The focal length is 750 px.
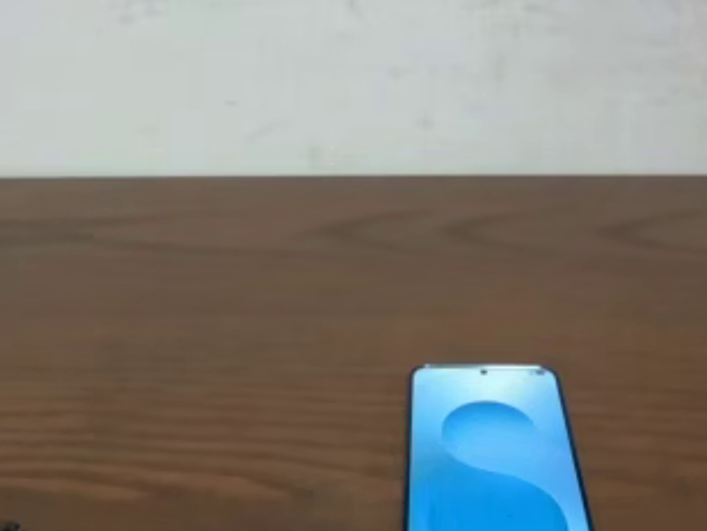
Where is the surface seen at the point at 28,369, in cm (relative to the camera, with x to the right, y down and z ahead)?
(-17.3, 5.6, 40.4)

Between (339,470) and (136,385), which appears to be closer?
(339,470)

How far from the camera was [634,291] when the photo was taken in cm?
44.7

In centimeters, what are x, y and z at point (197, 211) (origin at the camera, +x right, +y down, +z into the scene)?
(-11.5, -4.0, 56.7)

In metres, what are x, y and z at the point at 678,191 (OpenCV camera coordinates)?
(0.255, -0.058, 0.573)

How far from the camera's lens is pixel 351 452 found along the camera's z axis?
1.114 feet

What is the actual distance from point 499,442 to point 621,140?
352mm

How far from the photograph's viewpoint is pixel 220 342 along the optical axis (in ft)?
1.377

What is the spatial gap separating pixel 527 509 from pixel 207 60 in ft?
1.391

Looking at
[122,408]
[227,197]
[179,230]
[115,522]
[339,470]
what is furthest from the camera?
[227,197]

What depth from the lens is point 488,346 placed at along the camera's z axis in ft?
1.327

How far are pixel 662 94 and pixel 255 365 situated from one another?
0.388m

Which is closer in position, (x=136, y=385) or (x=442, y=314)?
(x=136, y=385)

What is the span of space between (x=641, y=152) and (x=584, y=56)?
9.4 centimetres

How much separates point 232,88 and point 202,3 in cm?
6.4

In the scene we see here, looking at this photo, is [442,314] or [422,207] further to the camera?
[422,207]

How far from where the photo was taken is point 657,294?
0.443 meters

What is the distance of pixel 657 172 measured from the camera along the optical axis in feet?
1.972

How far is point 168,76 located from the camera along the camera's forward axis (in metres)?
0.588

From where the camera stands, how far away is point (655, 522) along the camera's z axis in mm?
295

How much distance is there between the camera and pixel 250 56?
1.892 ft

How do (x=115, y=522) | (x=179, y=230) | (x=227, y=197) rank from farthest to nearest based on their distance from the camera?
(x=227, y=197), (x=179, y=230), (x=115, y=522)

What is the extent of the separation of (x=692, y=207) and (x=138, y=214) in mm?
414
